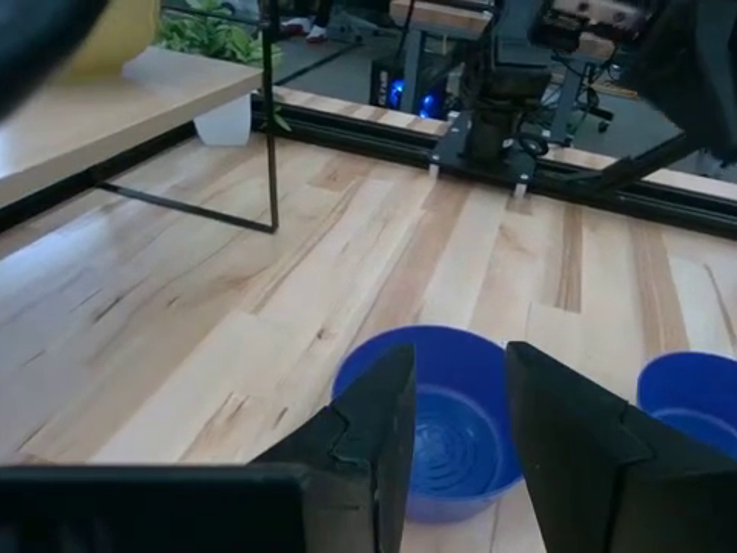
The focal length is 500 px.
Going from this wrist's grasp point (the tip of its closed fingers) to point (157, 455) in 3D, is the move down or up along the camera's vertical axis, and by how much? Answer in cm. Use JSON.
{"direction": "down", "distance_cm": 8.3}

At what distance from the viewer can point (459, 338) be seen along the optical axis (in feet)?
1.071

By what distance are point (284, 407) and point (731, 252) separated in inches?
20.69

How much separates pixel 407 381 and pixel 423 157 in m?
0.585

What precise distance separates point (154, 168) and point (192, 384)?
346 mm

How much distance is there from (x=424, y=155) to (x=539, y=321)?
1.010 ft

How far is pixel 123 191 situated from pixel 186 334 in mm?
244

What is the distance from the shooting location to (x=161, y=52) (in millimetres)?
423

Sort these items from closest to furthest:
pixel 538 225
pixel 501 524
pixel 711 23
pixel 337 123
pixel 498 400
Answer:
pixel 711 23, pixel 501 524, pixel 498 400, pixel 538 225, pixel 337 123

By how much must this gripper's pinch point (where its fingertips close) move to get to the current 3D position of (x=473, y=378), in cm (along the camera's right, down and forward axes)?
(5.0, 4.8, 22.0)

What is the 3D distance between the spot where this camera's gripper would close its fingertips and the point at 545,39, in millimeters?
214

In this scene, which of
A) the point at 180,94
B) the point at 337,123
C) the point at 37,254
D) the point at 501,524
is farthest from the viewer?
the point at 337,123

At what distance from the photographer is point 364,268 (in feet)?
1.518

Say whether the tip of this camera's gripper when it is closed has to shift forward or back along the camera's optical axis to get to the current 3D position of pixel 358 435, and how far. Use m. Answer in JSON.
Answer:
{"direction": "back", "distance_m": 0.043}

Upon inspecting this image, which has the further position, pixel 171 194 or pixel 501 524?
pixel 171 194

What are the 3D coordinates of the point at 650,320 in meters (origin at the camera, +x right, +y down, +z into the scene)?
(0.254, 0.039, 0.423)

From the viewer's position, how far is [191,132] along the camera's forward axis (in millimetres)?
676

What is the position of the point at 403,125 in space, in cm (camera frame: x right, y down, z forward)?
(5.3, -22.4, 73.8)

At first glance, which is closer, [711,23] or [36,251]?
[711,23]

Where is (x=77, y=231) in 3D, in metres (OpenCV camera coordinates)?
(-0.266, -0.041, 0.484)

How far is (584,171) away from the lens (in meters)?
0.610

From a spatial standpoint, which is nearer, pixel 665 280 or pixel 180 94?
pixel 180 94

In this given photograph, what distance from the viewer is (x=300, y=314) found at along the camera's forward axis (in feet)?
1.331

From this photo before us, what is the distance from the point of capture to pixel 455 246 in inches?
19.80

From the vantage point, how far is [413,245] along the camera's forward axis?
0.500 m

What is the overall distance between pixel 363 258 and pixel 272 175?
0.368 feet

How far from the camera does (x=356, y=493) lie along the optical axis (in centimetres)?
4.9
